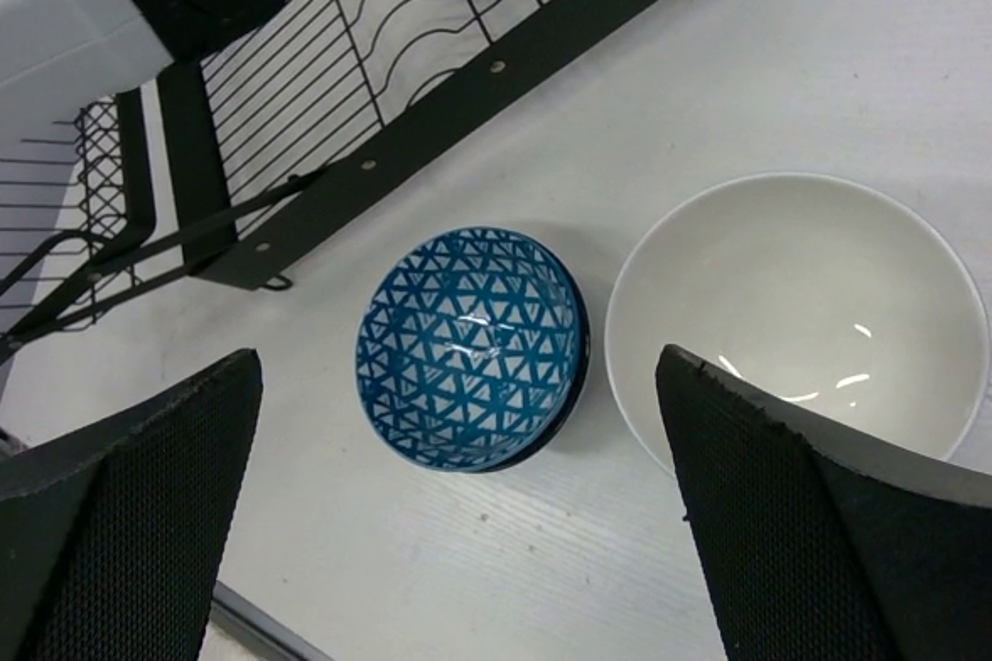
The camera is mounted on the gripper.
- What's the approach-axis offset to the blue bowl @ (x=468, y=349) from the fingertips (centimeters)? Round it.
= 11
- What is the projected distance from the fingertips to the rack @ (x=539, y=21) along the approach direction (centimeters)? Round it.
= 23
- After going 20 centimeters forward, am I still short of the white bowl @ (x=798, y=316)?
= No.
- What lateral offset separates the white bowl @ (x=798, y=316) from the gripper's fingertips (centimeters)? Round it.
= right by 15
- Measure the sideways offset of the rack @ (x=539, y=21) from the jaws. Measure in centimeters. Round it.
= right by 4
